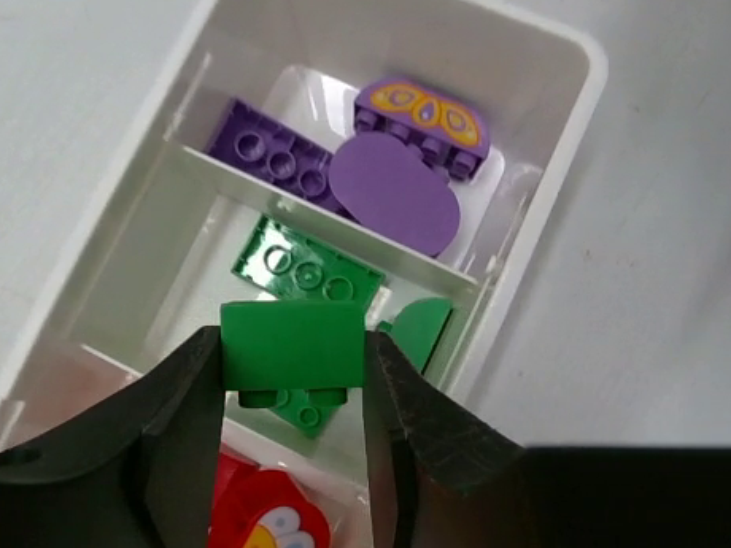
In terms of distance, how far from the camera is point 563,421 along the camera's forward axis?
0.971 ft

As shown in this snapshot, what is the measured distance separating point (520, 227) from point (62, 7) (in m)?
0.27

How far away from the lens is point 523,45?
233 millimetres

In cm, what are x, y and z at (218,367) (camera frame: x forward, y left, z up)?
(13.1, 3.1, -2.0)

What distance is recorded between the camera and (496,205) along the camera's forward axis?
1.001 feet

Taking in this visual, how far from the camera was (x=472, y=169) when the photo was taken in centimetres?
28.1

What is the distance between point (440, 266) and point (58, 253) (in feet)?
0.64

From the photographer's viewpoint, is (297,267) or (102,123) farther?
(102,123)

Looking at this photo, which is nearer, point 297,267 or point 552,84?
point 552,84

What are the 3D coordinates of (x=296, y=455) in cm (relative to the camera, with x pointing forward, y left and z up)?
(22.6, 2.5, -6.6)

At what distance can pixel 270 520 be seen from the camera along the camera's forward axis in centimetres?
24.5

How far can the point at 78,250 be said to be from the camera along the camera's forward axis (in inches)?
8.16

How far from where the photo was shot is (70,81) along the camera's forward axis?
1.031ft

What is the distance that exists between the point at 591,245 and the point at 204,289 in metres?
0.19

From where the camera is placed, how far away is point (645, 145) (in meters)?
0.31

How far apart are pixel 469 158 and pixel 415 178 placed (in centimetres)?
2.7

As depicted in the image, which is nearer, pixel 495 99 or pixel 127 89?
pixel 495 99

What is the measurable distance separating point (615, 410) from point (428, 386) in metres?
0.22

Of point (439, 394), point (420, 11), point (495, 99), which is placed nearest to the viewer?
point (439, 394)

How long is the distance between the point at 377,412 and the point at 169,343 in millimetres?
210

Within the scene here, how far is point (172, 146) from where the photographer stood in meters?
0.24

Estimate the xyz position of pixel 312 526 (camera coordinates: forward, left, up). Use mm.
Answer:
(253, 22, -103)

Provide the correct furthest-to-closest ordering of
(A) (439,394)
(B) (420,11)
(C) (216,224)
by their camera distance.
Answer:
1. (C) (216,224)
2. (B) (420,11)
3. (A) (439,394)
